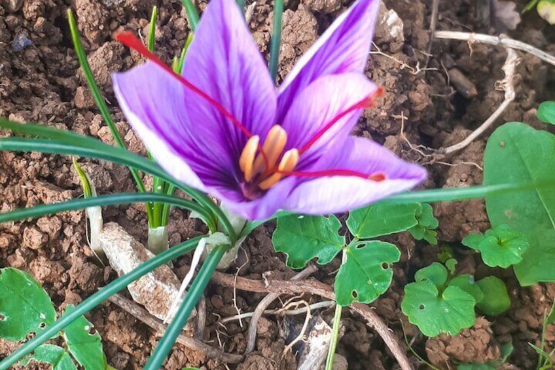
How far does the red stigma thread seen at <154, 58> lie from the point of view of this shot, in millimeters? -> About 123mm
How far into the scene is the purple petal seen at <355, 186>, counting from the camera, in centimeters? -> About 11.9cm
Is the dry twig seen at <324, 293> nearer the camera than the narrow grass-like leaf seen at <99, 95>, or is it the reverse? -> The narrow grass-like leaf
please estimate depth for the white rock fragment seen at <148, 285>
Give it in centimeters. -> About 16.7cm
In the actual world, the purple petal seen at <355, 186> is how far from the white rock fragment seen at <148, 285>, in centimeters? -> About 6.3cm
